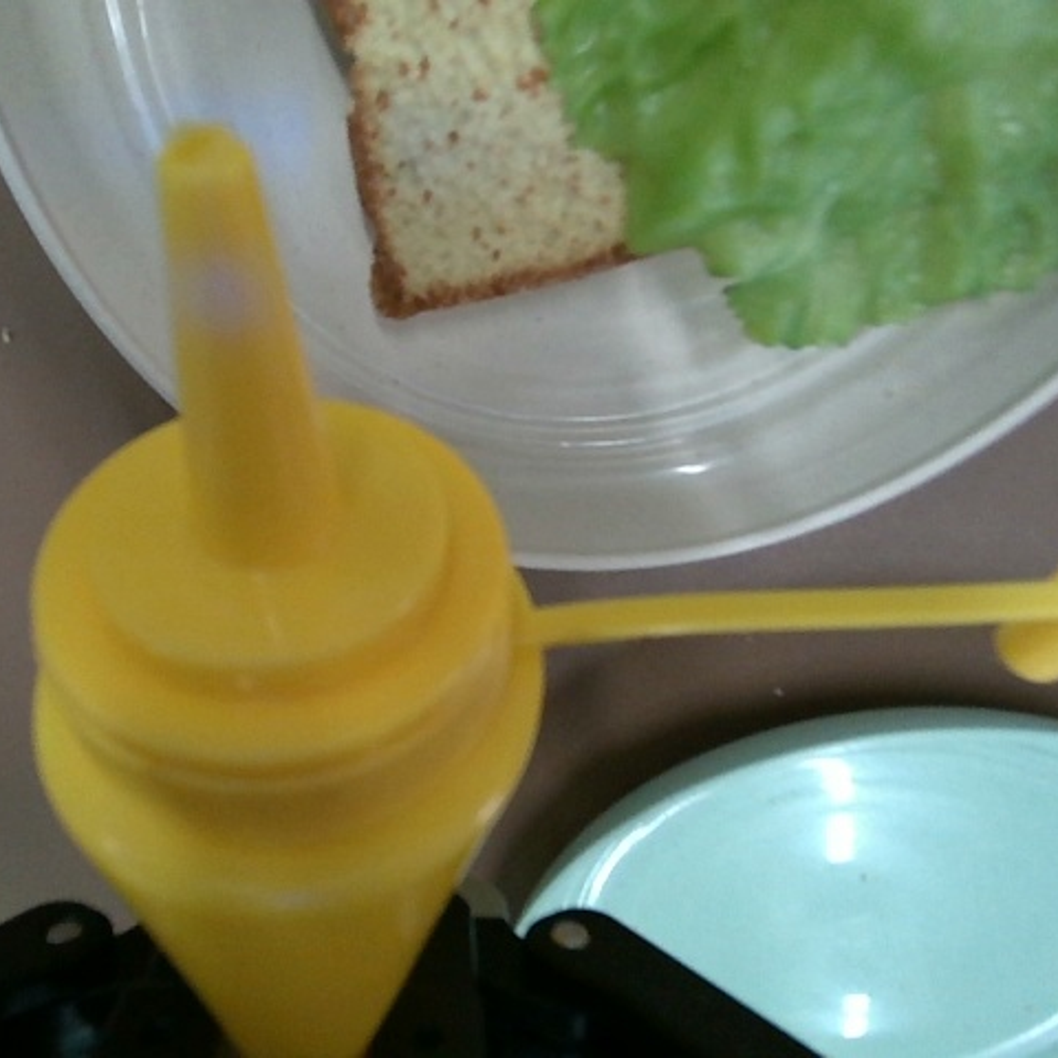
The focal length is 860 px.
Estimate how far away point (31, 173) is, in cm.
14.0
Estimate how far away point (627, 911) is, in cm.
23.6
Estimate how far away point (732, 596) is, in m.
0.191
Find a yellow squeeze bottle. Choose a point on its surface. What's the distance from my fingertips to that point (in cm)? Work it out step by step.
Where the fingertips would meet: at (348, 843), depth ~ 16.4 cm
Yellow squeeze bottle: at (289, 688), depth ~ 8.3 cm
Ahead = object depth - fingertip depth = 8.3 - 16.4 = -8.1 cm
Right of the fingertips ~ 0.0 cm
Down from the fingertips ~ -4.5 cm
Distance = sqrt(ahead**2 + right**2 + down**2) = sqrt((-8.1)**2 + 0.0**2 + (-4.5)**2) = 9.3 cm
